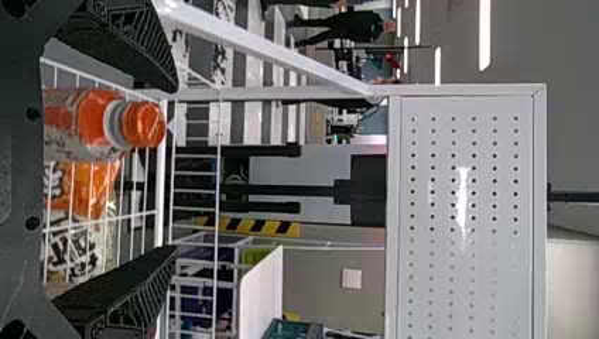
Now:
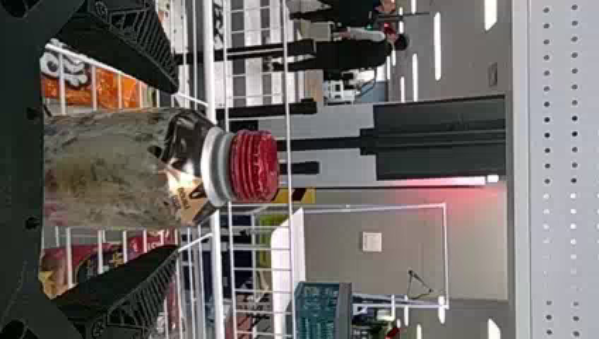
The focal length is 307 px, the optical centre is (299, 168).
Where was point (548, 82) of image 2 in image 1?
[413, 223]
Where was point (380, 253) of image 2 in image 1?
[359, 290]
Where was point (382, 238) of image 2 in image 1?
[361, 275]
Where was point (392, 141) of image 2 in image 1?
[363, 193]
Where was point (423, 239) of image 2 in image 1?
hidden
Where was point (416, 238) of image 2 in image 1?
hidden
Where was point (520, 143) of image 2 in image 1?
[391, 269]
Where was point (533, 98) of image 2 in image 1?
[401, 234]
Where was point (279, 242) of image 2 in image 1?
[250, 285]
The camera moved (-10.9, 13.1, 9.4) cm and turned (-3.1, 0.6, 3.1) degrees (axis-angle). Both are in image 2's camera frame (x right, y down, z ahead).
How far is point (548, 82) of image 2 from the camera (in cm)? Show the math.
Same point in image 1: (413, 223)
Lens distortion: small
Corrected for the turn = (413, 223) rotated by (3.1, -0.6, -3.1) degrees = (411, 200)
Parallax in x = 411 − 548 = -137 px
Pixels from centre = 411 − 299 = 112 px
Depth = (focal length × move right − pixels from centre × move ahead) / parallax = (307 × (-10.9) − 112 × 9.4) / (-137) = (-3346.3 − 1052.8) / (-137) = -4399.1 / (-137) = 32.1 cm
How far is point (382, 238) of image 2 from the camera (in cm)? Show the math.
Same point in image 1: (361, 275)
Lens distortion: small
Corrected for the turn = (361, 275) rotated by (3.1, -0.6, -3.1) degrees = (362, 253)
Parallax in x = 362 − 382 = -20 px
Pixels from centre = 362 − 299 = 63 px
Depth = (focal length × move right − pixels from centre × move ahead) / parallax = (307 × (-10.9) − 63 × 9.4) / (-20) = (-3346.3 − 592.2) / (-20) = -3938.5 / (-20) = 196.9 cm
